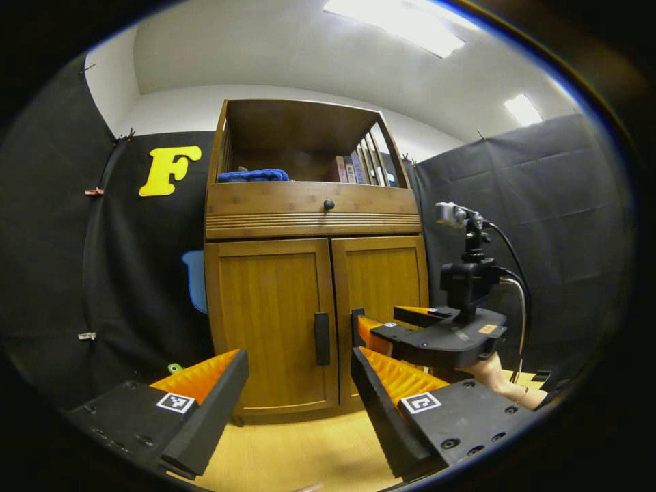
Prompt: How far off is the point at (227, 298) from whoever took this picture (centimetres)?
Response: 43.1 centimetres

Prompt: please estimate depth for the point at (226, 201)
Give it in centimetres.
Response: 46.6 centimetres

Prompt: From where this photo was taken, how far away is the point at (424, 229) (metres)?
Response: 1.502 metres

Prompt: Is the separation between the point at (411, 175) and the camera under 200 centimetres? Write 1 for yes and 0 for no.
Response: 1

